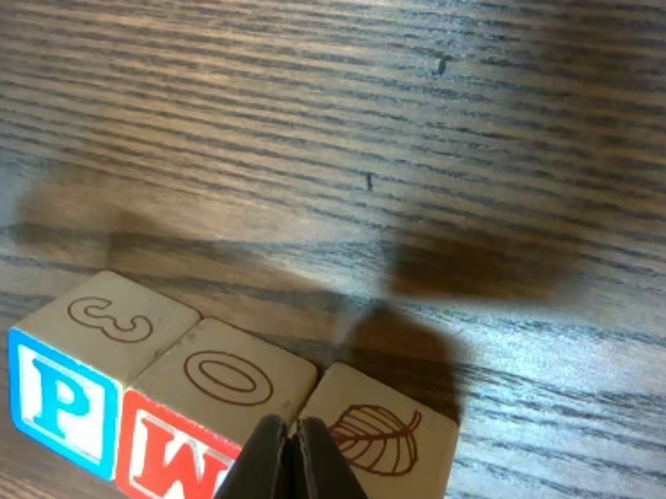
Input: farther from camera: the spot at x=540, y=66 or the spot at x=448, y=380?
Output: spot at x=448, y=380
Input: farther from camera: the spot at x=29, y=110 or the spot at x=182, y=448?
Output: spot at x=29, y=110
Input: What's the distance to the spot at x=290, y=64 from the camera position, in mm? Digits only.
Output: 106
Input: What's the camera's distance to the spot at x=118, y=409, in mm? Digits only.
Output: 112
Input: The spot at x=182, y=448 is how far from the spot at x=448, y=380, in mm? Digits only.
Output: 54
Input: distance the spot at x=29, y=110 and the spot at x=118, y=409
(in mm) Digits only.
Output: 74
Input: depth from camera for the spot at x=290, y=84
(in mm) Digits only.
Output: 107
